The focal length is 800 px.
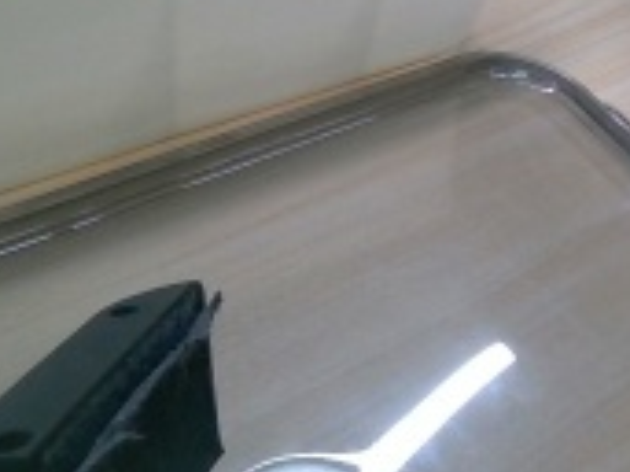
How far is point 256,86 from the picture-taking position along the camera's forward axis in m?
0.21

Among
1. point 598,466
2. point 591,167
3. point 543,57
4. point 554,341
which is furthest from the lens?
point 543,57

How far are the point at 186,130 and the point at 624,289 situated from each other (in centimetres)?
12.0

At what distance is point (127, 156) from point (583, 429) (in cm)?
12.7

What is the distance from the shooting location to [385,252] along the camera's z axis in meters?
0.20

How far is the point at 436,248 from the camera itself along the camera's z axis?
7.97 inches

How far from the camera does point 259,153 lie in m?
0.21

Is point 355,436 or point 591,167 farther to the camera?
point 591,167

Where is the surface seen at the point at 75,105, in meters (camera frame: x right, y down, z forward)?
(-0.051, -0.028, 0.185)

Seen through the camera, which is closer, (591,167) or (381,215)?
(381,215)

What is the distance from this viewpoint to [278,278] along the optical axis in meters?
0.19

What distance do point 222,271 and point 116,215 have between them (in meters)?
0.03

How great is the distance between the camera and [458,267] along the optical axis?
199mm

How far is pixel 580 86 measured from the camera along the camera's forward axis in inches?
9.66

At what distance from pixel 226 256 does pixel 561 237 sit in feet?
0.29

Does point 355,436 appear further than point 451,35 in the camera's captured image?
No

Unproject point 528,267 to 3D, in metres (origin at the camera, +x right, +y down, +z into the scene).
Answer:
(0.056, 0.008, 0.201)

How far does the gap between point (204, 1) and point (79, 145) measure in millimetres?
45

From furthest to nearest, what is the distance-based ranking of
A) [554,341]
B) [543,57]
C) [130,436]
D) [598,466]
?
1. [543,57]
2. [554,341]
3. [598,466]
4. [130,436]

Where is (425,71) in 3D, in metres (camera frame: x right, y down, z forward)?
(0.034, -0.049, 0.240)

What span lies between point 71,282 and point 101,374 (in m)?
0.11

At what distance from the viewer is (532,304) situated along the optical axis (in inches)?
7.64

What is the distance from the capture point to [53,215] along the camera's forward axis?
19.5 cm
